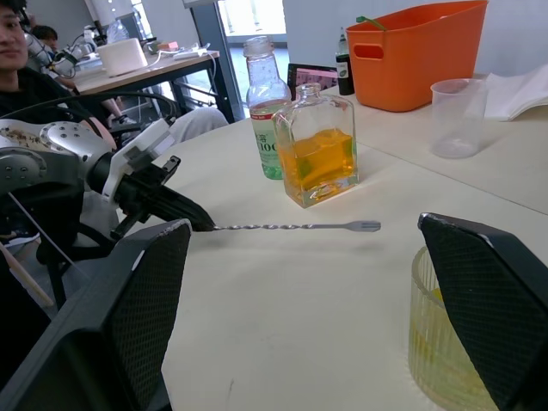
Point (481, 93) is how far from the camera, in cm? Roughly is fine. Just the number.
42
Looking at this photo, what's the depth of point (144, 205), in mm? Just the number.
357
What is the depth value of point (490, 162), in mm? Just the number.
443
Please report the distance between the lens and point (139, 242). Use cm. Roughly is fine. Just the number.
7
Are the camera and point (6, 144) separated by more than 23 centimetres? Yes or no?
yes
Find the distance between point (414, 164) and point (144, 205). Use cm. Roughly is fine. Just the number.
36
